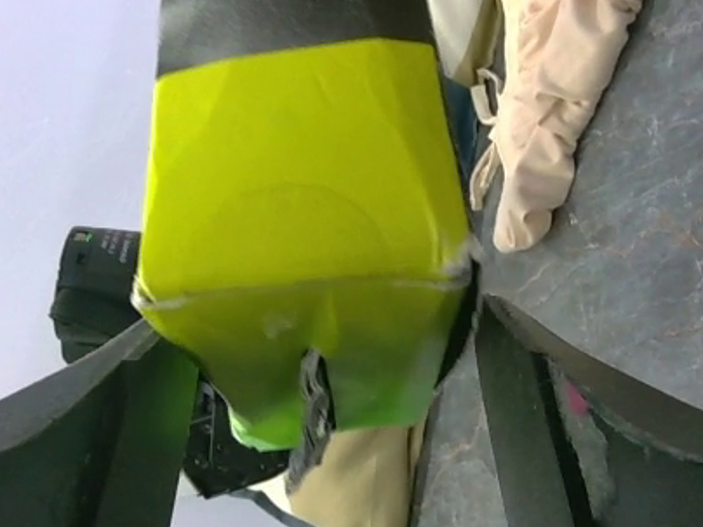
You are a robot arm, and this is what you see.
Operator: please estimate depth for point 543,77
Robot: Point 543,77 is at a depth of 47.6 centimeters.
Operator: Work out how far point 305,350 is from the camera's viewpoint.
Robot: From where the picture was taken, point 305,350 is about 11.8 centimeters away.
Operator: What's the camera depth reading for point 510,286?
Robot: The camera is separated from point 510,286 by 54.8 centimeters.
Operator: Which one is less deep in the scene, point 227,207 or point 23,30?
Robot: For point 227,207 versus point 23,30, closer to the camera is point 227,207.
